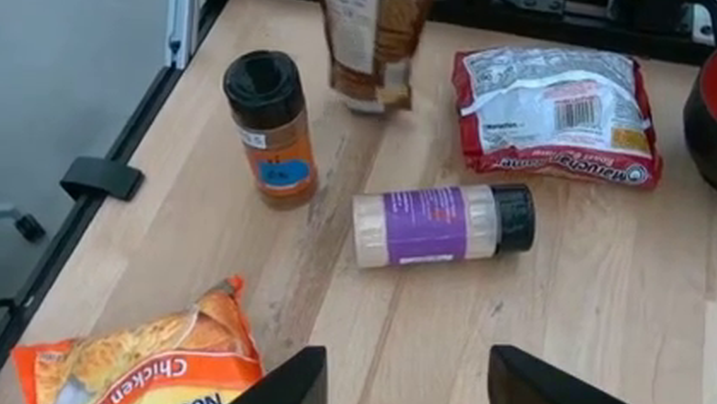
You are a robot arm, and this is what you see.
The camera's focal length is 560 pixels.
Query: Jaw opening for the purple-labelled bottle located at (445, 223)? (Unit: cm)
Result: 5 cm
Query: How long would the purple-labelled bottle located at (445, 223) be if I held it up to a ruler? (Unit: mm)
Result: 111 mm
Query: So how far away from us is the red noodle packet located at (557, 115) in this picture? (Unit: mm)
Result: 370 mm
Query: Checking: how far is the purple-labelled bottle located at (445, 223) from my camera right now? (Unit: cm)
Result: 34 cm
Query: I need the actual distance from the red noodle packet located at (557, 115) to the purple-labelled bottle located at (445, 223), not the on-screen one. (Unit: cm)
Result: 11 cm
